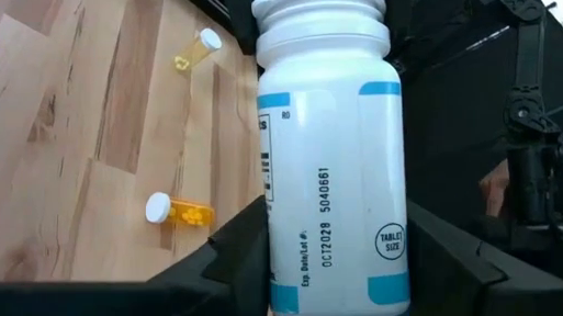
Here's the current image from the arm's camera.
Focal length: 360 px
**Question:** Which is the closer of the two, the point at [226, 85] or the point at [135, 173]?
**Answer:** the point at [135, 173]

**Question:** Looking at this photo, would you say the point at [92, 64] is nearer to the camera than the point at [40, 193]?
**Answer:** no

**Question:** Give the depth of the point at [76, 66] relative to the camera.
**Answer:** approx. 33.6 cm

